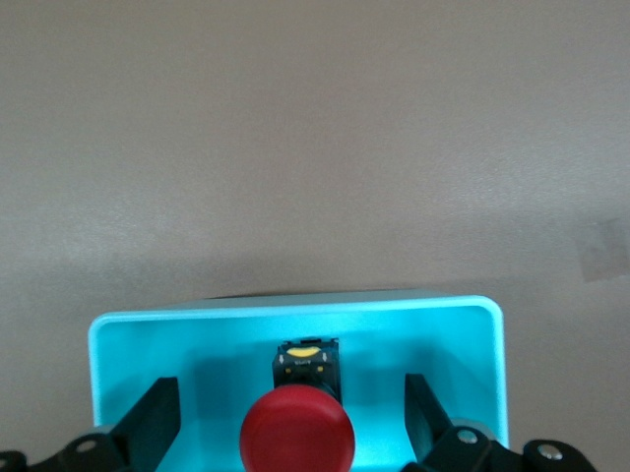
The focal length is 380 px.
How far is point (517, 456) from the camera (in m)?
0.103
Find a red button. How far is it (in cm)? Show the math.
Position in the image: (296, 430)
Opposite edges: (242, 428), (351, 428)
Span in the image = 351 - 242 = 109 px
Actual span ≈ 3.5 cm
Depth = focal length × actual span / span in the image = 380 × 3.5 / 109 = 12.2 cm
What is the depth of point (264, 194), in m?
0.201
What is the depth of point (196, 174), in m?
0.203
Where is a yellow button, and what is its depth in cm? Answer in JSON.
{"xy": [296, 351], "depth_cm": 14.8}
